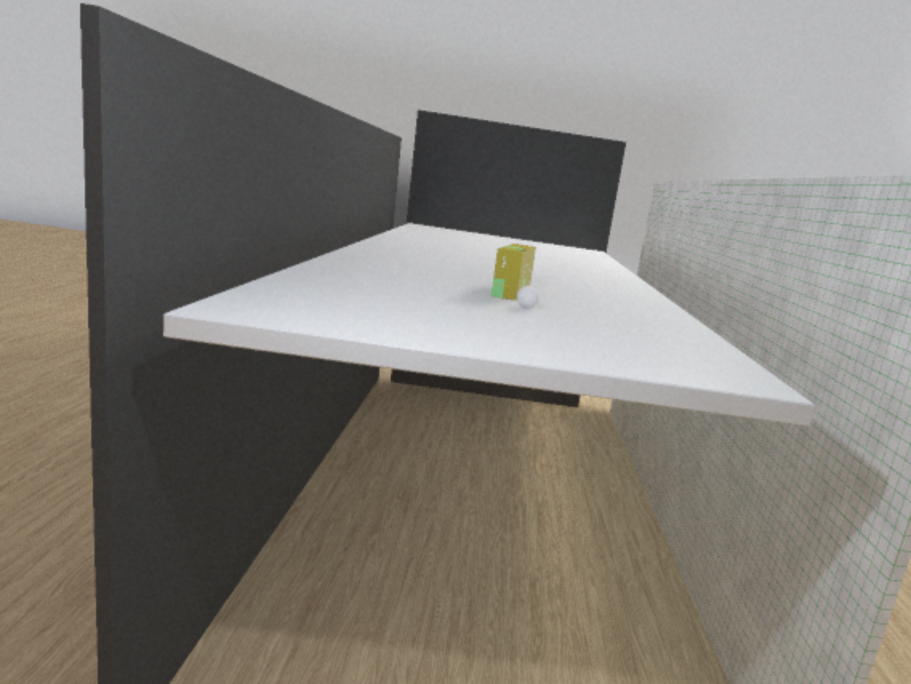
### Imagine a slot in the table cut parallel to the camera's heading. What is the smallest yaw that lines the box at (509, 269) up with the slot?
roughly 13 degrees

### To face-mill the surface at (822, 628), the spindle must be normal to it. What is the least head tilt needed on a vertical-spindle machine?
roughly 90 degrees

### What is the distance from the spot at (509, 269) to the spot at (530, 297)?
roughly 0.10 m

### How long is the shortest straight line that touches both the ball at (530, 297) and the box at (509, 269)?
roughly 0.05 m

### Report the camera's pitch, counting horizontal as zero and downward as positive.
roughly 14 degrees

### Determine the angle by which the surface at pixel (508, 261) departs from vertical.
roughly 0 degrees

